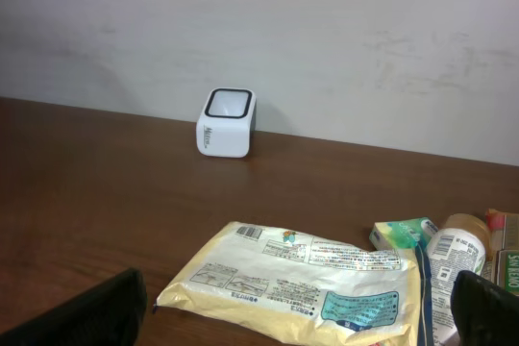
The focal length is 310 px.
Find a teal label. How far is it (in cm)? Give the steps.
Location: (358, 312)
Edge pixels: (321, 312), (397, 311)
Span in the image = sqrt((397 - 321)^2 + (312 - 311)^2) = 76 px
True span: about 5.7 cm
Distance from the camera = focal length * true span / span in the image = 310 * 5.7 / 76 = 23.2 cm
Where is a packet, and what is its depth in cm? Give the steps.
Location: (313, 291)
Edge pixels: (181, 270), (421, 306)
Span in the image = sqrt((421 - 181)^2 + (306 - 270)^2) = 243 px
True span: about 20.3 cm
Distance from the camera = focal length * true span / span in the image = 310 * 20.3 / 243 = 25.9 cm
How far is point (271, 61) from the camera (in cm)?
59.1
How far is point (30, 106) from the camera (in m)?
0.721
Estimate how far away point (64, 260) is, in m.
0.322
